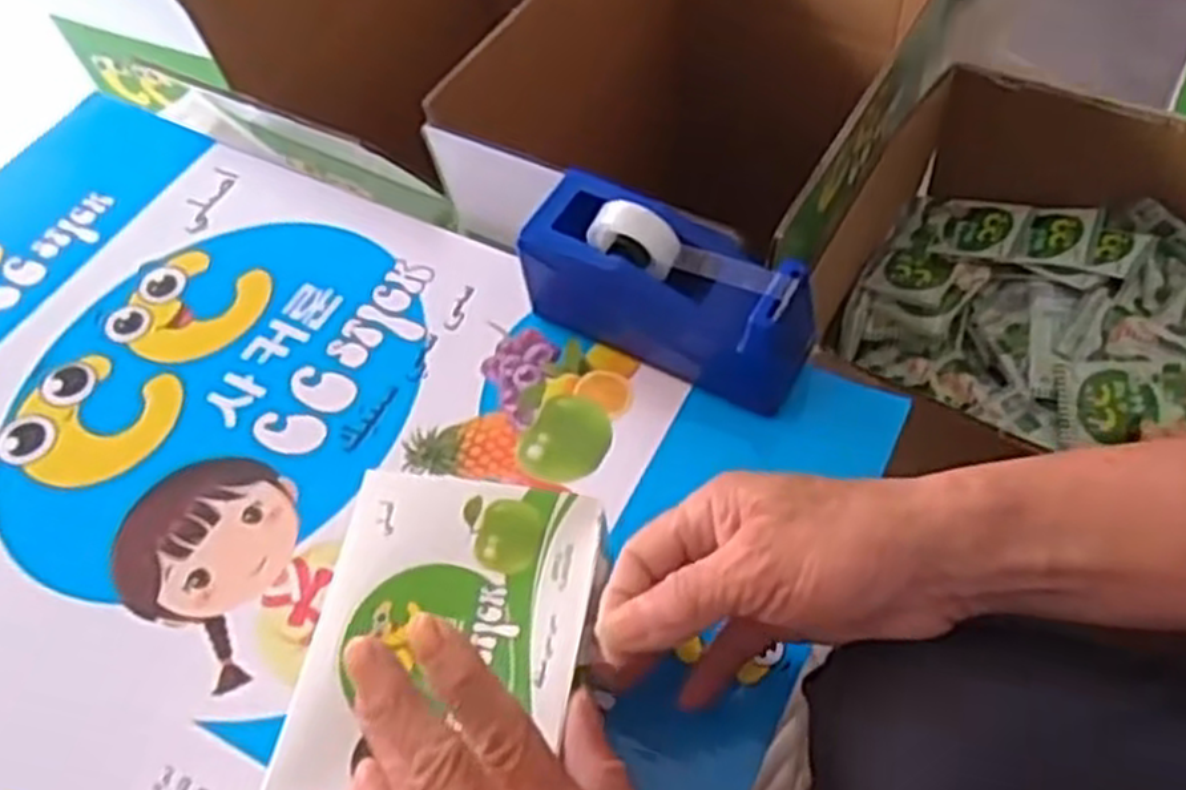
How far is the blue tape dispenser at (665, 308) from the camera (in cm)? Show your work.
Opposite edges: (523, 225), (812, 352)
True size ~ 16.3 cm
Size in pixels = sqrt((812 - 523)**2 + (352 - 225)**2) = 316 px
Focal length ~ 1010 px
Depth = focal length * true size / size in pixels = 1010 * 16.3 / 316 = 52.1 cm
